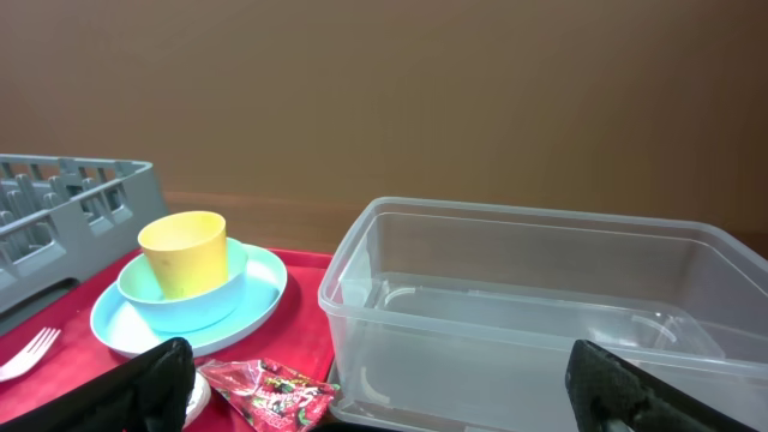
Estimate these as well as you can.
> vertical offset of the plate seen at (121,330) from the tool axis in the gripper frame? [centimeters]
Go 17.7 cm down.
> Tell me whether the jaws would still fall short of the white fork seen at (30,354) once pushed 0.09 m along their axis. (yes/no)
yes
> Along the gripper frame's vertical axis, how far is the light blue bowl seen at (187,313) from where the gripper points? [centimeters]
The gripper should go 14.9 cm down.
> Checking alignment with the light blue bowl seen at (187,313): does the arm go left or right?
Left, that's it.
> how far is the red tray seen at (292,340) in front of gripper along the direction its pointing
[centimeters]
About 20.4 cm along the axis.
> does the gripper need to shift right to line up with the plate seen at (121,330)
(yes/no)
no
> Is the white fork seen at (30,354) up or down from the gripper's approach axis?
Move the gripper down.
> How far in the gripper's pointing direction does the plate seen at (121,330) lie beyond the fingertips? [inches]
8.2 in forward.
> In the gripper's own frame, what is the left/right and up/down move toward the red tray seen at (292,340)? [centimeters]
Move 8.2 cm left and 18.2 cm down.
